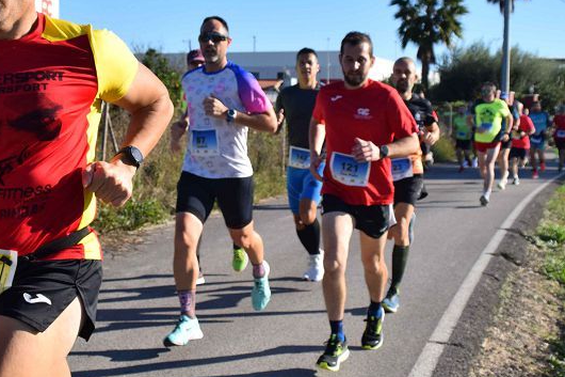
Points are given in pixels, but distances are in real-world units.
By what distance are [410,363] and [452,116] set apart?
2377cm

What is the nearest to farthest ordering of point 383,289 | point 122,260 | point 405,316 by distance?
point 383,289, point 405,316, point 122,260

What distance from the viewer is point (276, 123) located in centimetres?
603

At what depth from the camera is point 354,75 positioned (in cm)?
529

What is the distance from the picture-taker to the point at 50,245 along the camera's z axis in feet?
8.35

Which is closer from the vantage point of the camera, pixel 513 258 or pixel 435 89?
pixel 513 258

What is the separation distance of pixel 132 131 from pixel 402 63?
18.1 ft

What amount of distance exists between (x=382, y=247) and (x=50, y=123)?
3113 millimetres

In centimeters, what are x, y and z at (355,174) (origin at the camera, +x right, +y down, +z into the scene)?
(46, -9, 516)

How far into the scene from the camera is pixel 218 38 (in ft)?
18.9

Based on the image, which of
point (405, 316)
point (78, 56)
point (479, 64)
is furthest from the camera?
point (479, 64)

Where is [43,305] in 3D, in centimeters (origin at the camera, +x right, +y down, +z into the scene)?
(-73, 36, 243)

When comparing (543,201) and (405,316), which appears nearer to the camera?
(405,316)

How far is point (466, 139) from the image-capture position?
2289 centimetres

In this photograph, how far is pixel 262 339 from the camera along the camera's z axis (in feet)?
18.5

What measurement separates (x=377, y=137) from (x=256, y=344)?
1.62m

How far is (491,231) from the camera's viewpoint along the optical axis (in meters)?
11.1

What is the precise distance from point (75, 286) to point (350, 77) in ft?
10.4

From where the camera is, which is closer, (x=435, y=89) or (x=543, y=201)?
(x=543, y=201)

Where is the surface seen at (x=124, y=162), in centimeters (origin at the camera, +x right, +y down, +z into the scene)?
(-54, -9, 273)

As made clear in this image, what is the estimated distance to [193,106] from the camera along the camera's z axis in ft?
19.3

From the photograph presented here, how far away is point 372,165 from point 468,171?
57.9 ft

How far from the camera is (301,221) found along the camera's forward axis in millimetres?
7266
